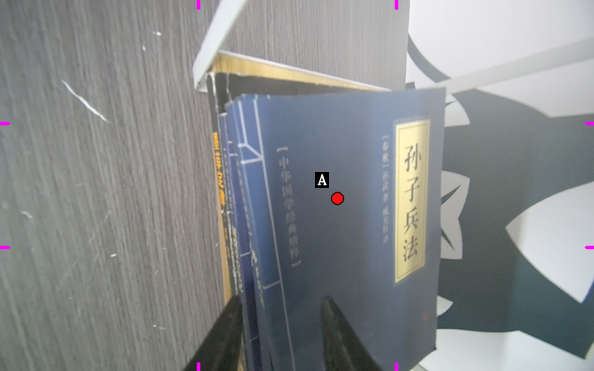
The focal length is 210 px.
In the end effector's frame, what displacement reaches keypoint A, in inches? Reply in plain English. The fingertips will meet keypoint A after a gripper-frame move of 1.0in right, 1.5in up and 0.9in forward.
